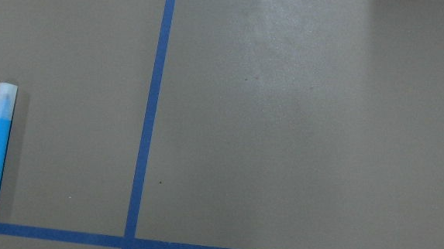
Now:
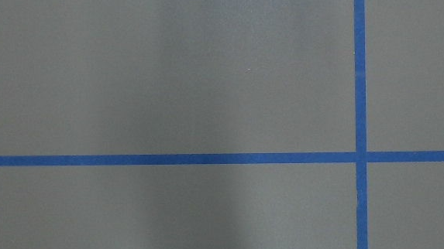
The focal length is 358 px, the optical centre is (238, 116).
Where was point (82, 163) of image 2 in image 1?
out of view
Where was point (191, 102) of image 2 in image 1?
[392, 209]
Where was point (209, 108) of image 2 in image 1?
[411, 218]
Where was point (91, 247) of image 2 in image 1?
out of view
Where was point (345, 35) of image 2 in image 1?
out of view
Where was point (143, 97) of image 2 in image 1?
[343, 197]
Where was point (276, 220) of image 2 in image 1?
out of view
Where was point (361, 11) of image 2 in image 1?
out of view
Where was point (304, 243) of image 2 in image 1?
out of view
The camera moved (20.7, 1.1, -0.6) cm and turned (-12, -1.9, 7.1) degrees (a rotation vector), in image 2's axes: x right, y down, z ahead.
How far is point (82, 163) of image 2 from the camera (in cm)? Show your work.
In image 1: out of view, so can't triangulate
Depth by eye ≈ 35.0 cm
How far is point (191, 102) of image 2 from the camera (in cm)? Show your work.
In image 1: (392, 209)
Lens distortion: small
With the camera's turn undone = (392, 209) rotated by (12, 1.9, -7.1) degrees = (408, 113)
Parallax in x = 408 − 191 = 217 px
Pixels from centre = 408 − 238 = 170 px
Depth = (focal length × move right − pixels from centre × move ahead) ÷ parallax = (358 × 20.7 − 170 × (-0.6)) ÷ 217 = (7410.6 − (-102)) ÷ 217 = 7512.6 ÷ 217 = 34.6 cm
